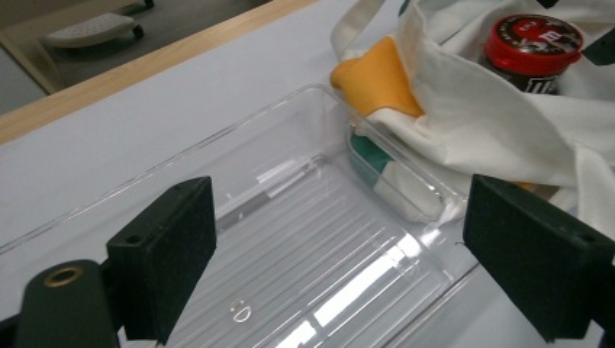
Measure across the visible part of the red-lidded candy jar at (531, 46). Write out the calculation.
True size ≈ 6.2 cm
Opposite edges: (499, 22), (563, 70)
Size in the image = √((563 - 499)² + (70 - 22)²) = 80 px
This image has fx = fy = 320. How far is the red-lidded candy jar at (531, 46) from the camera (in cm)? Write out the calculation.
Depth = focal length × true size / size in the image = 320 × 6.2 / 80 = 24.8 cm
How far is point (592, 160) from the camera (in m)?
0.173
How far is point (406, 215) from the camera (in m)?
0.231
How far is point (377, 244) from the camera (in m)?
0.230
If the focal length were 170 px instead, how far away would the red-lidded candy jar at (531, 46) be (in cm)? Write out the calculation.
Depth = focal length × true size / size in the image = 170 × 6.2 / 80 = 13.2 cm
